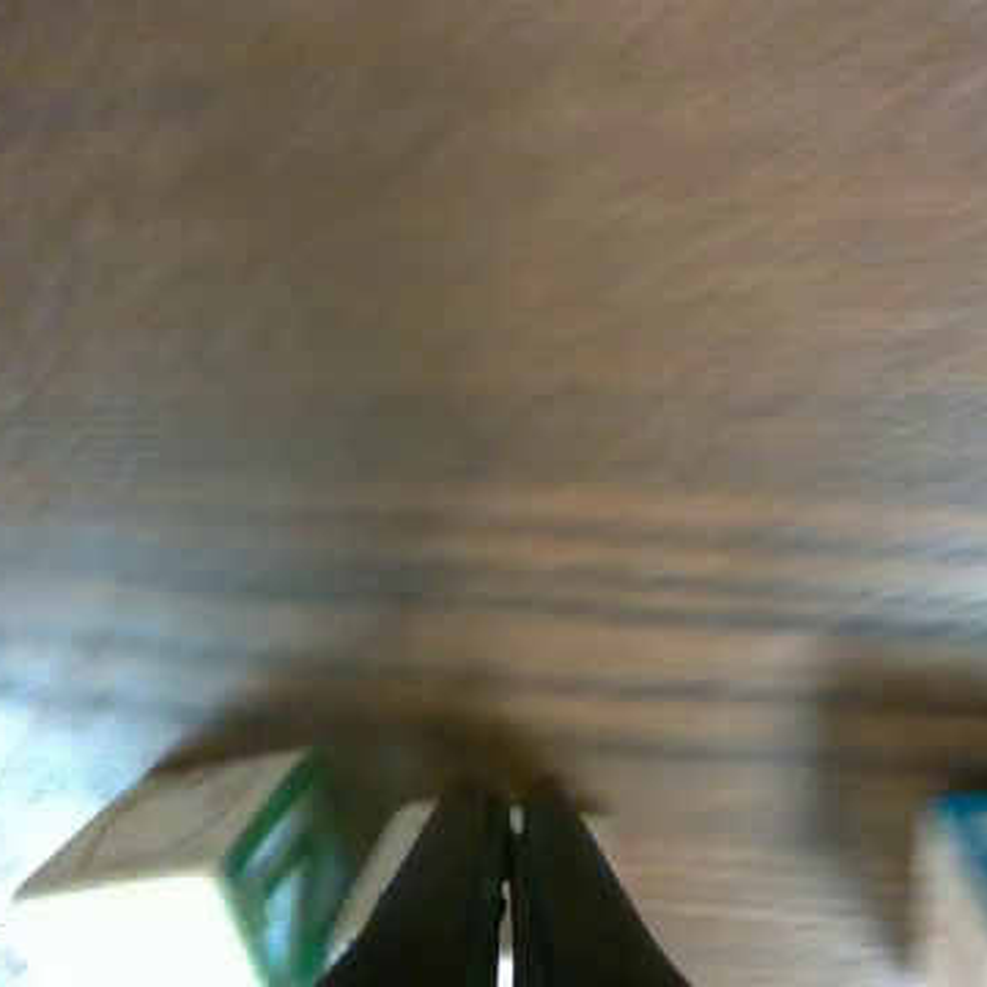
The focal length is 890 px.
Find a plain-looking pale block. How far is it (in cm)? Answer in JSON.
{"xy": [190, 892], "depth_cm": 10.4}
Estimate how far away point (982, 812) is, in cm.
11.2
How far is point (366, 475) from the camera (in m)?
0.122
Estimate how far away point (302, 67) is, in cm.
11.3
